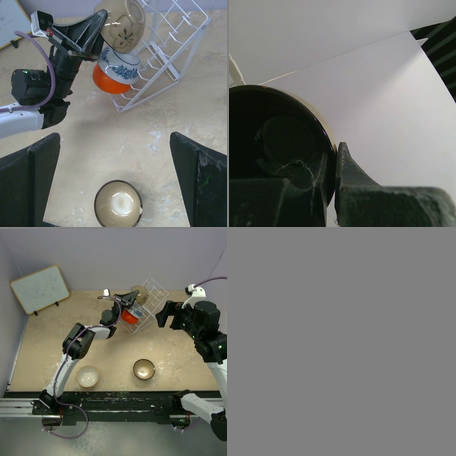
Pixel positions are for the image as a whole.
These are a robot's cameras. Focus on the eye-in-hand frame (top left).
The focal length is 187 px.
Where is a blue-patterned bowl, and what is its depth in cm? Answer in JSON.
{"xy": [119, 64], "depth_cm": 41.9}
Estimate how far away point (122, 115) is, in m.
0.543
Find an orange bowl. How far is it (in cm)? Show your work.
Position in the image: (108, 82)
Edges: (93, 72), (124, 93)
Apparent size = √((124 - 93)² + (93 - 72)²) = 37 px
Actual size ≈ 9.4 cm
Distance from the camera = focal length · actual size / apparent size = 187 · 9.4 / 37 = 47.5 cm
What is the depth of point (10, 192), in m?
0.084
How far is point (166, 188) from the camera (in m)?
0.458
